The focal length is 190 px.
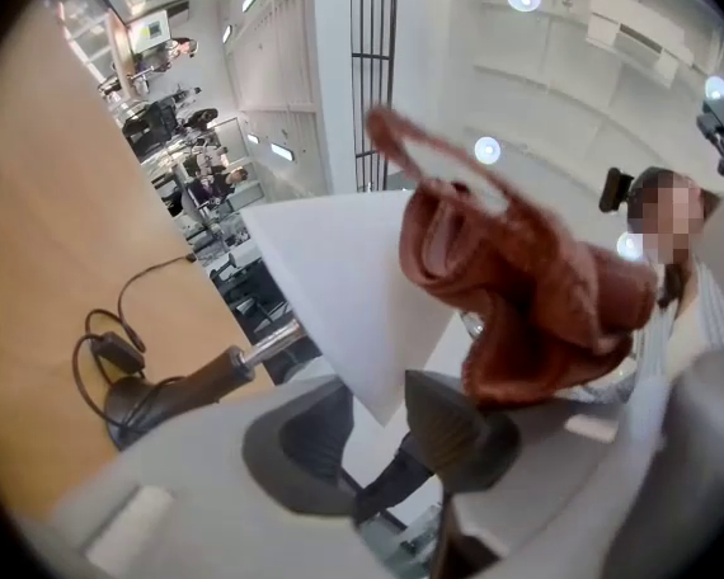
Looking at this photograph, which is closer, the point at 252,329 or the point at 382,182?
the point at 252,329

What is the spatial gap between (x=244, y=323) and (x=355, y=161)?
8.099 ft

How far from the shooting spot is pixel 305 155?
272.9 centimetres

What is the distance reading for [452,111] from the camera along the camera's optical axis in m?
2.715

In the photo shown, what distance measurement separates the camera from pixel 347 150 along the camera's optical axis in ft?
7.196

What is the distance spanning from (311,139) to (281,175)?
2021 millimetres

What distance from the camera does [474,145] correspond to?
10.801 feet

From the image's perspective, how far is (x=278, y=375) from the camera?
1.265m

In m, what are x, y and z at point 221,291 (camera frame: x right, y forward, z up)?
(-1.131, 1.356, -0.025)

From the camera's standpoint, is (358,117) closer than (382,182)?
Yes

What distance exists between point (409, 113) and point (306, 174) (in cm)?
208.0

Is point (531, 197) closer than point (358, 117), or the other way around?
point (358, 117)

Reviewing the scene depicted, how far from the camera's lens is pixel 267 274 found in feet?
4.931

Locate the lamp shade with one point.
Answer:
(338, 293)

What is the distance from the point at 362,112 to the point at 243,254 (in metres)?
2.491

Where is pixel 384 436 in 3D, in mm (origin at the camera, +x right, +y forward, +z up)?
(239, 1898, -1693)

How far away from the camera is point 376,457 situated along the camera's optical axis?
1.763 m

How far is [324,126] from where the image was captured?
1787 mm

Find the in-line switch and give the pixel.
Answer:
(117, 353)
